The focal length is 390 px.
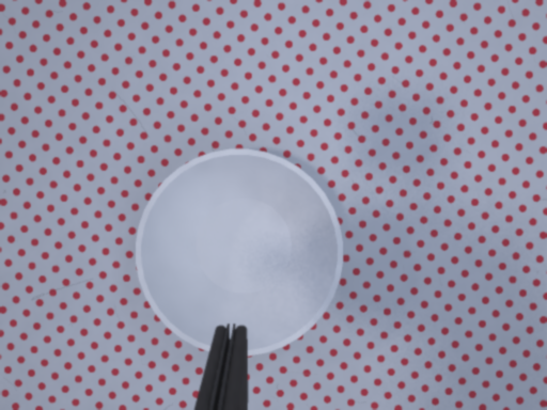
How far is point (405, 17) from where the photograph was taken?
240mm

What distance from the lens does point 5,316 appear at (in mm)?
244

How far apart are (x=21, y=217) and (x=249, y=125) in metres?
0.152

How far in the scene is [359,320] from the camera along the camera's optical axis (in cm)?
24.3

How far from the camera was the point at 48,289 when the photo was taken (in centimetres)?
24.4

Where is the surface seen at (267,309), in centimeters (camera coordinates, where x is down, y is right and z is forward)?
(6.1, -0.3, 23.1)

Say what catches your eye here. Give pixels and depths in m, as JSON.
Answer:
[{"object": "bowl", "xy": [239, 249], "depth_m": 0.239}]

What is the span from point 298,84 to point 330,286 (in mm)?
122

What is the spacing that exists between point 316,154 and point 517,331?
0.544ft

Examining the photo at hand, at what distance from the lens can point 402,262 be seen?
0.243 meters

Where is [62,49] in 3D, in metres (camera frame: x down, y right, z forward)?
(-0.095, -0.130, 0.241)

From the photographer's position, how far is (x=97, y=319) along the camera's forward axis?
0.244m

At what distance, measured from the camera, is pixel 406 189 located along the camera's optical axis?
0.242 m

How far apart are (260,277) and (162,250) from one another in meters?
0.060

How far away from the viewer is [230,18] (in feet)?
0.789
